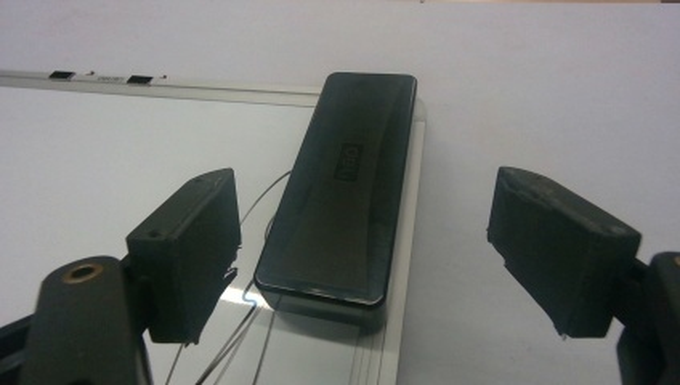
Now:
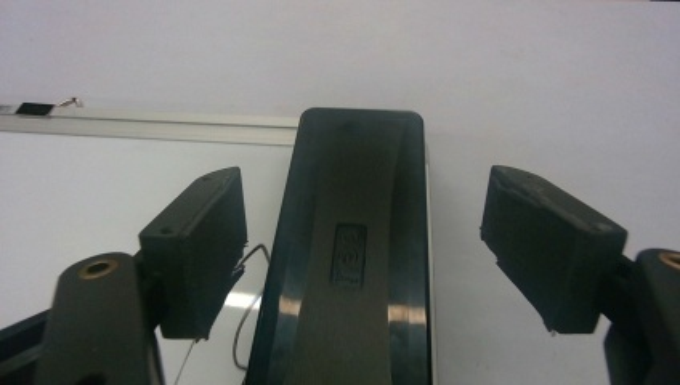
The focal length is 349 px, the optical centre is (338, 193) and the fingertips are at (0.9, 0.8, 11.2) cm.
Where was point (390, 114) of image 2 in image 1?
[392, 76]
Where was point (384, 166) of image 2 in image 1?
[377, 121]
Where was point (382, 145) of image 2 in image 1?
[380, 100]
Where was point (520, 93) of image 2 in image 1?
[517, 77]
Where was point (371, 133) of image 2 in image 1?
[372, 88]
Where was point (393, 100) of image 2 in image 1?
[400, 70]
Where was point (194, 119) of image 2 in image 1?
[244, 87]
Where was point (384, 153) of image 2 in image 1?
[380, 108]
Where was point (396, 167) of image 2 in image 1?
[388, 123]
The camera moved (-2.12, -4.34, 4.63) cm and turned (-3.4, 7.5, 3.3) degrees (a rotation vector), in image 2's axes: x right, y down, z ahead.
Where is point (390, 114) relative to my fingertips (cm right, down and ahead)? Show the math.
Match in image 1: (392, 76)
Lens distortion: small
Corrected for the turn = (392, 76) rotated by (3.4, -7.5, -3.3) degrees = (339, 52)
Shift in y = 52 - 114 = -62 px
Pixels from centre = 52 - 193 = -141 px
Depth = (focal length * move down - pixels from centre * move ahead) / shift = (349 * (-4.34) - (-141) * 4.63) / (-62) = (-1514.66 - (-652.83)) / (-62) = -861.83 / (-62) = 13.9 cm
Right of the camera = (x - centre x) * depth / focal length = (390 - 338) * 13.9 / 349 = 2.1 cm
Down from the camera = (y - centre y) * depth / focal length = (114 - 193) * 13.9 / 349 = -3.1 cm
Offset = (right, down, depth) - fingertips = (2.1, -3.1, 13.9) - (0.9, 0.8, 11.2) = (1.2, -3.9, 2.7) cm
Would closing now pinch that exact spot? no
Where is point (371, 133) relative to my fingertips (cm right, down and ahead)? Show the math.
Match in image 1: (372, 88)
Lens distortion: small
Corrected for the turn = (372, 88) rotated by (3.4, -7.5, -3.3) degrees = (320, 65)
Shift in y = 65 - 133 = -68 px
Pixels from centre = 65 - 193 = -128 px
Depth = (focal length * move down - pixels from centre * move ahead) / shift = (349 * (-4.34) - (-128) * 4.63) / (-68) = (-1514.66 - (-592.64)) / (-68) = -922.02 / (-68) = 13.6 cm
Right of the camera = (x - centre x) * depth / focal length = (371 - 338) * 13.6 / 349 = 1.3 cm
Down from the camera = (y - centre y) * depth / focal length = (133 - 193) * 13.6 / 349 = -2.3 cm
Offset = (right, down, depth) - fingertips = (1.3, -2.3, 13.6) - (0.9, 0.8, 11.2) = (0.4, -3.1, 2.4) cm
Would closing now pinch that exact spot? no
